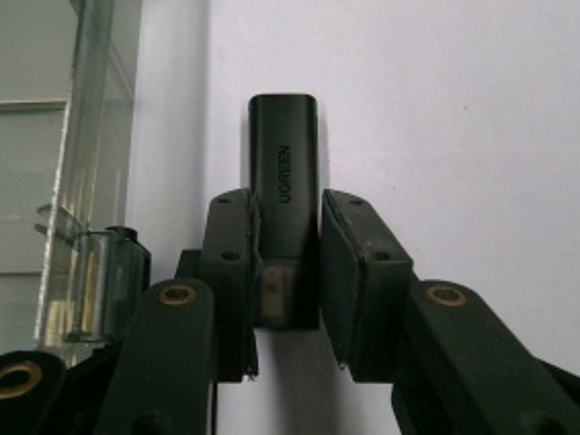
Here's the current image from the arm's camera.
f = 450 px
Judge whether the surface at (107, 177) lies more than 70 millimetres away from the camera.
Yes
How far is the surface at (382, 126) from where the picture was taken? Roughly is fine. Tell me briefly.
The camera is 130 millimetres from the surface at (382, 126).
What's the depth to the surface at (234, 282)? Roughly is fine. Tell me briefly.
Roughly 75 millimetres from the viewpoint.
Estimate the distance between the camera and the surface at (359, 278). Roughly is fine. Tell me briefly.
About 76 millimetres from the camera.
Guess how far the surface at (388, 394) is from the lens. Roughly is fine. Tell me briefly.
Roughly 107 millimetres from the viewpoint.
